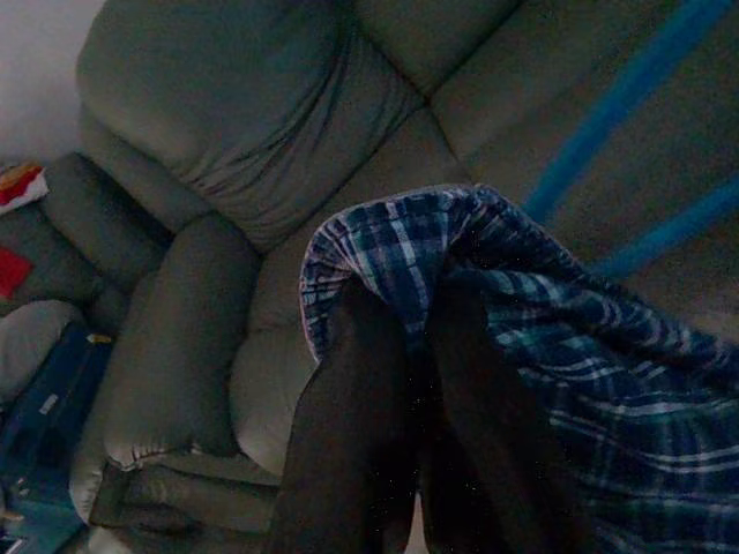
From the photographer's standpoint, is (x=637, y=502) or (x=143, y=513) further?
(x=143, y=513)

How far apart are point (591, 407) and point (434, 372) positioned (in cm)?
5.4

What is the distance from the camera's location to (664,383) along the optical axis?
11.5cm

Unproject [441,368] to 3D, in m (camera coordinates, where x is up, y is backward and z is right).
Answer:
(-0.013, -0.067, 0.010)

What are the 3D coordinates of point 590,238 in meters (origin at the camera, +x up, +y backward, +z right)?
(0.040, -0.496, 0.233)

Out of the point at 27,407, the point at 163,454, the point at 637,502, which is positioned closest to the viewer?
the point at 637,502

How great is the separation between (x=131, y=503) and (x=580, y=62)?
103.8cm

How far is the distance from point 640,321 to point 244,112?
0.89m

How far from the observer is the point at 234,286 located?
0.94 metres

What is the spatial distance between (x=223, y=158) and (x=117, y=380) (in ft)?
1.60

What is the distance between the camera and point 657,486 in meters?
0.10

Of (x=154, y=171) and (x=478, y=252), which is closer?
(x=478, y=252)

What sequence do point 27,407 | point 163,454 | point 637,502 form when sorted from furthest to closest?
point 27,407
point 163,454
point 637,502

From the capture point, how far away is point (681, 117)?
1.494 feet

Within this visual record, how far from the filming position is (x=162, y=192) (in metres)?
1.03

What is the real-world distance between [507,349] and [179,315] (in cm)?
87.3

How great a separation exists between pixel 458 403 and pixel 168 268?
102.6 centimetres

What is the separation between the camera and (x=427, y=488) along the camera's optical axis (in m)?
0.07

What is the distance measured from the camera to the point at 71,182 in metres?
1.06

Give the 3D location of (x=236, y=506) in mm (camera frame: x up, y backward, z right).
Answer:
(-468, -947, -276)

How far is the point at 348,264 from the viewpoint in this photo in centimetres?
8.8

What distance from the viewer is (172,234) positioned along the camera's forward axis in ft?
3.73

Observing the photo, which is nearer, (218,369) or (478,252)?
(478,252)
